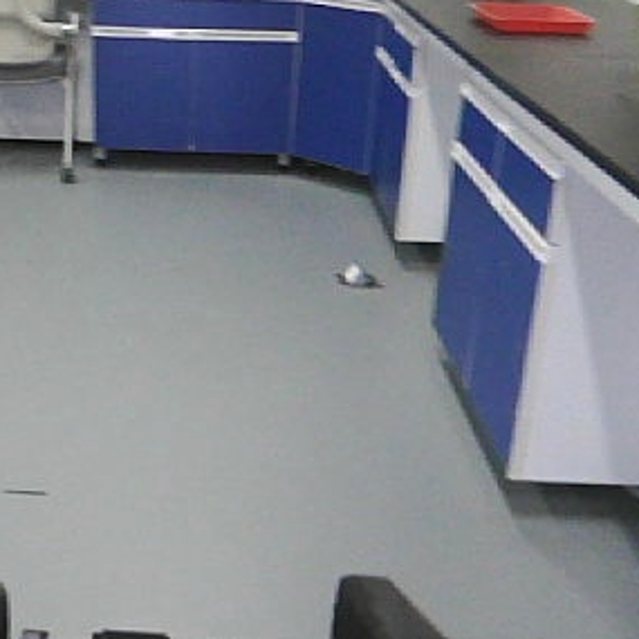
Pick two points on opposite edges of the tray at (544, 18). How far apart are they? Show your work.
True span ≈ 28.1 cm
Edge pixels: (478, 15), (592, 21)
Apparent span = √((592 - 478)² + (21 - 15)²) = 114 px
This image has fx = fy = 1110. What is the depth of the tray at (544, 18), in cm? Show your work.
Distance = focal length · true span / apparent span = 1110 · 28.1 / 114 = 273.6 cm
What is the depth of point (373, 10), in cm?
394.4
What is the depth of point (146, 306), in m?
3.114
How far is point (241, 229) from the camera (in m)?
3.764
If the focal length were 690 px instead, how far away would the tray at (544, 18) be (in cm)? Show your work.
Distance = focal length · true span / apparent span = 690 · 28.1 / 114 = 170.1 cm
